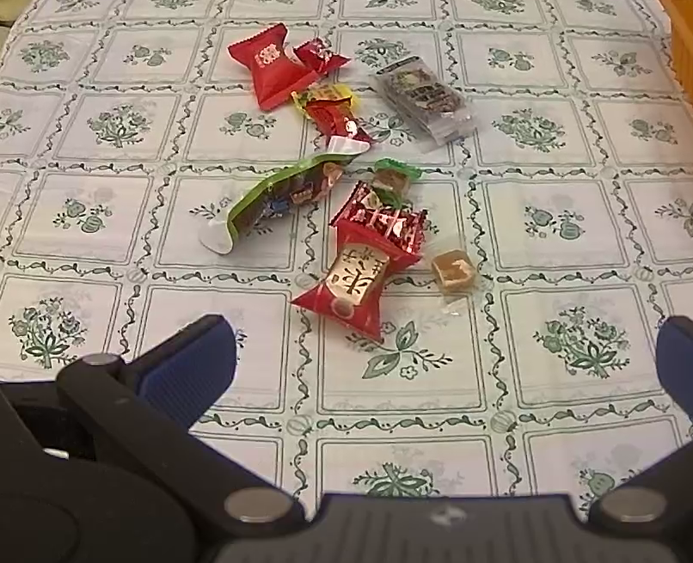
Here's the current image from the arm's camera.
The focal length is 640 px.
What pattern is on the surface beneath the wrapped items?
Green plant motifs inside vine-bordered squares

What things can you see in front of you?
Wrapped snacks or sweets, a patterned cloth, gripper fingers

quick q: the large red-and-gold pack at <362, 272> under 10 inches from the cam?
no

Which is the far one, the small caramel cube at <454, 270> or the grey sachet at <428, 103>?
the grey sachet

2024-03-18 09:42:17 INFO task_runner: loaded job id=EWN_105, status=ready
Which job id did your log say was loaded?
EWN_105

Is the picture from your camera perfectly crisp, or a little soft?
It is a little soft, with fine details such as small print blurred.

camera to the green pack at <280, 198> distance pls
14.8 inches

Quick check: how far is the green pack at <280, 198> from the red pack at <265, 62>?
5.3 inches

